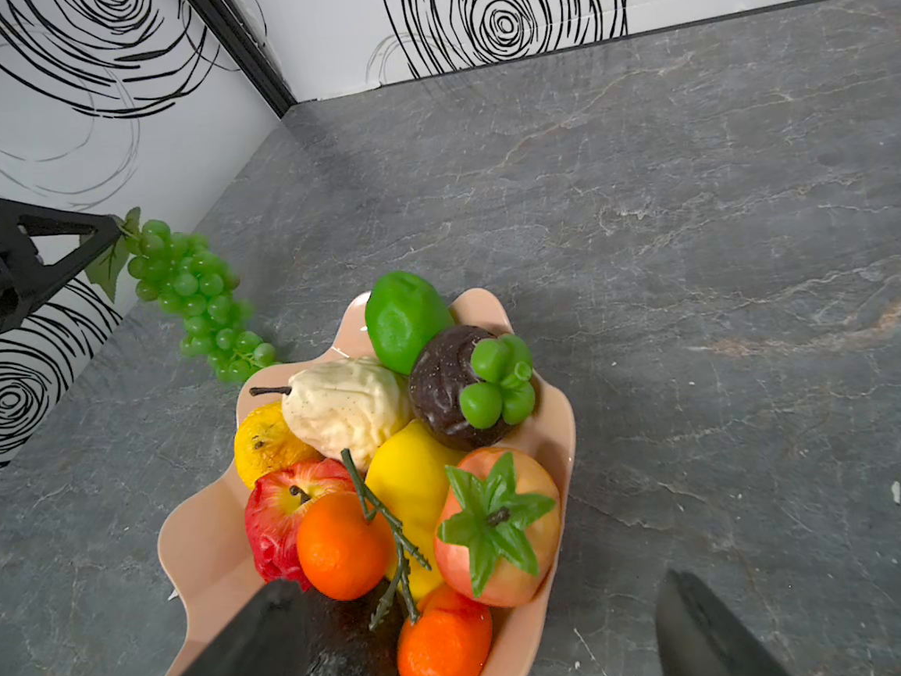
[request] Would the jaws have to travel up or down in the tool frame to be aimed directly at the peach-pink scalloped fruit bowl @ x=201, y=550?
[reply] Down.
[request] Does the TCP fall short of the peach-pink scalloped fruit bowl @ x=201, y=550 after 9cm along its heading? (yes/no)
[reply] Yes.
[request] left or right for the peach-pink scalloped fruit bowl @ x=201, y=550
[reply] Left.
